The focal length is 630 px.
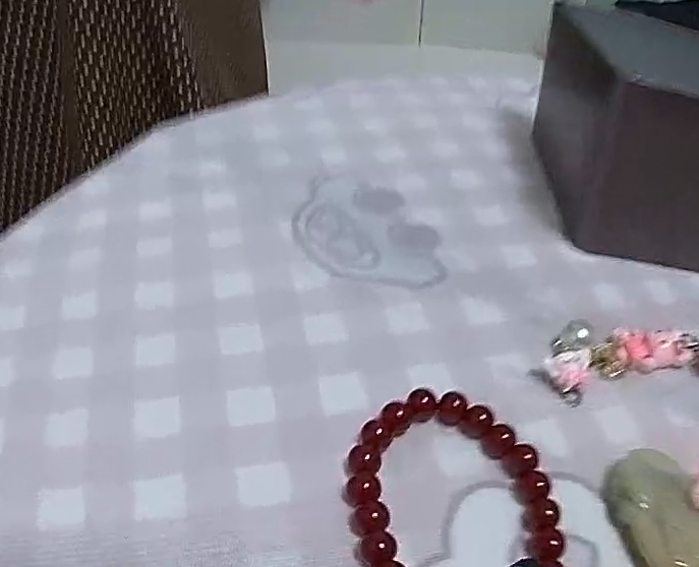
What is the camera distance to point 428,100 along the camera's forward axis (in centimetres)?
30.2

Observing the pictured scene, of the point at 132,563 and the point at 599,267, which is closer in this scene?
the point at 132,563

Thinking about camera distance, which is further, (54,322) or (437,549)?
(54,322)

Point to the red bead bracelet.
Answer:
(441, 518)

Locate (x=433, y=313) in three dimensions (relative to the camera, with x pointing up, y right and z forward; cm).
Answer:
(-0.8, 2.5, 18.6)

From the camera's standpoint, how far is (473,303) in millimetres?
191

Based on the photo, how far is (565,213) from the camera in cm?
22.5

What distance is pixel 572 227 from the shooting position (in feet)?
0.712

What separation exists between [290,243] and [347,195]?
3.6cm

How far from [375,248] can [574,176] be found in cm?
7.9

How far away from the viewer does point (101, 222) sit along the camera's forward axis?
21.6 cm

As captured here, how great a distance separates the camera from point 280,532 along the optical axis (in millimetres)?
129

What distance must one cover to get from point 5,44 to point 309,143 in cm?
43.4

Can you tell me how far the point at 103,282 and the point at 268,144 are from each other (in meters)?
0.101

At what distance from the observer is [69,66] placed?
51.7 cm

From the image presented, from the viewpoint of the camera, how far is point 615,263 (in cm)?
21.2

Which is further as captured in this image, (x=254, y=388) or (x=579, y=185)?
(x=579, y=185)

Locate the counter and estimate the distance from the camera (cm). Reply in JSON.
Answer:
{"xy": [146, 366], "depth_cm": 16.4}

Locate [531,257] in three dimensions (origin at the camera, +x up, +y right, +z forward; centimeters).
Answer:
(1.0, 6.3, 21.1)
